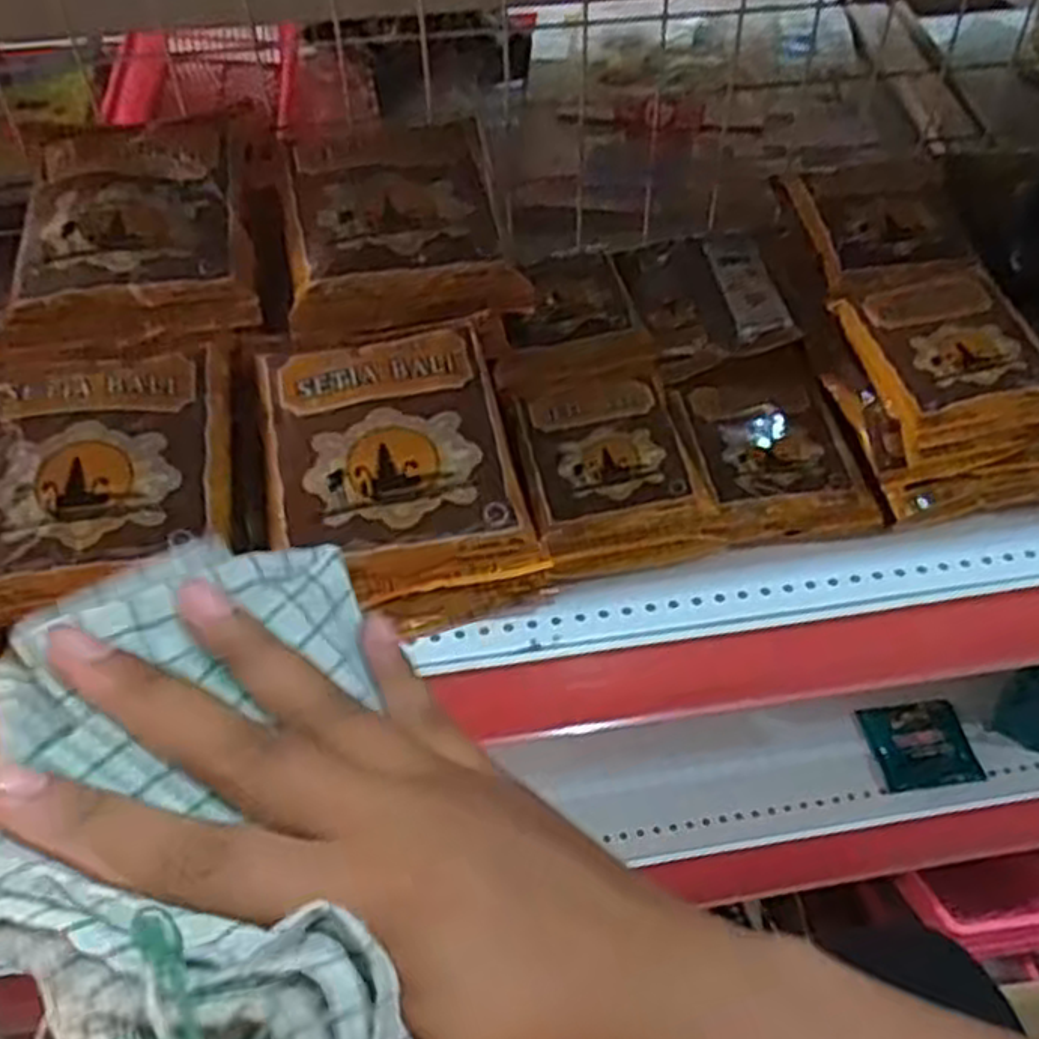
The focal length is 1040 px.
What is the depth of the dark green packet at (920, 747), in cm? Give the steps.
Opposite edges: (856, 711), (985, 780)
True size ≈ 11.3 cm
Size in the image = sqrt((985 - 856)^2 + (780 - 711)^2) = 146 px
Distance from the camera = focal length * true size / size in the image = 1040 * 11.3 / 146 = 80.5 cm
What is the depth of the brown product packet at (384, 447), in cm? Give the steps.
Opposite edges: (266, 509), (518, 473)
True size ≈ 13.0 cm
Size in the image = sqrt((518 - 266)^2 + (509 - 473)^2) = 255 px
Distance from the camera = focal length * true size / size in the image = 1040 * 13.0 / 255 = 53.0 cm
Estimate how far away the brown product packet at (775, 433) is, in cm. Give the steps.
Opposite edges: (736, 358), (808, 538)
True size ≈ 11.0 cm
Size in the image = sqrt((808 - 736)^2 + (538 - 358)^2) = 194 px
Distance from the camera = focal length * true size / size in the image = 1040 * 11.0 / 194 = 59.0 cm
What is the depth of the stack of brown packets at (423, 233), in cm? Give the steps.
Opposite edges: (292, 292), (533, 292)
True size ≈ 14.1 cm
Size in the image = 533 - 292 = 241 px
Distance from the camera = focal length * true size / size in the image = 1040 * 14.1 / 241 = 60.8 cm
